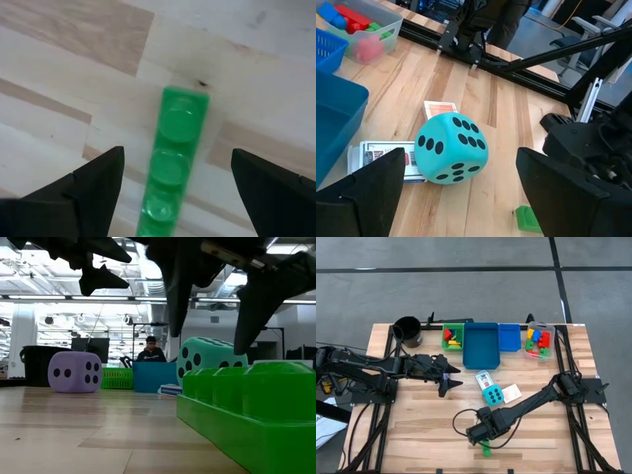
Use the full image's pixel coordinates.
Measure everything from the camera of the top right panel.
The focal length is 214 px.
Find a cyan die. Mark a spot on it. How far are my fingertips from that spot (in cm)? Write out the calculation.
Where the fingertips would meet: at (464, 157), depth ≈ 11.0 cm
Cyan die: at (450, 148), depth ≈ 26.9 cm
Forward = object depth - fingertip depth = 26.9 - 11.0 = 15.9 cm
Right of the fingertips ≈ -0.3 cm
Down from the fingertips ≈ 1.6 cm
Total distance = √(forward² + right² + down²) = √(15.9² + (-0.3)² + 1.6²) = 16.0 cm
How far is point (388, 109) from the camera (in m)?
0.401
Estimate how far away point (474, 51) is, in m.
0.601
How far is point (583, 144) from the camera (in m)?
0.208
